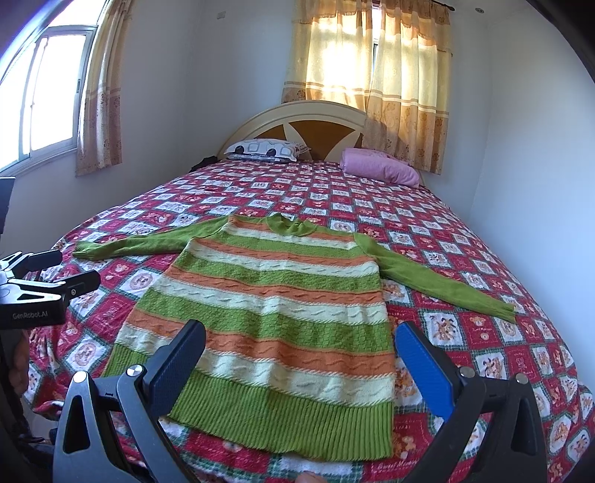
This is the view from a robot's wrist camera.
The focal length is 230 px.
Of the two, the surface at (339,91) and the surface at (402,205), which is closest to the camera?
surface at (402,205)
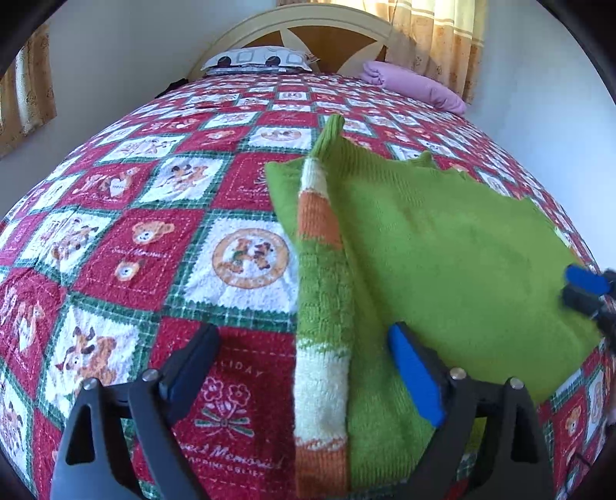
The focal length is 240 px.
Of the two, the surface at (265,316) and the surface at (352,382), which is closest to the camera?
surface at (352,382)
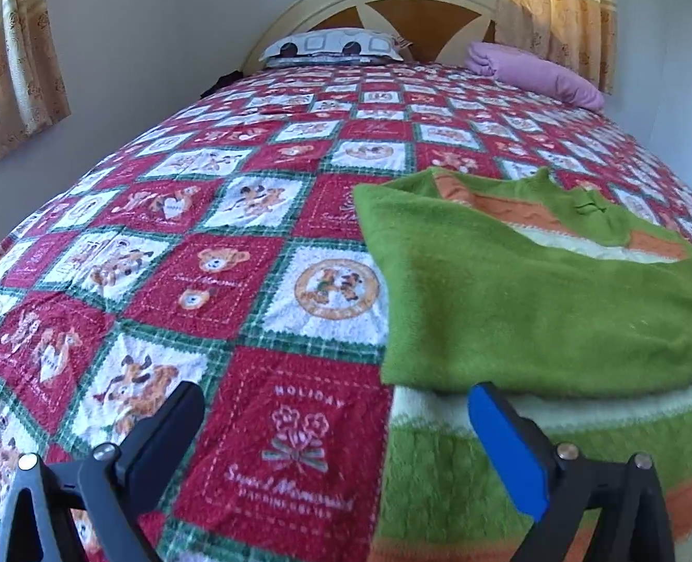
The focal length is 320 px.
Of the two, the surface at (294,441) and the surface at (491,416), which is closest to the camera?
surface at (491,416)
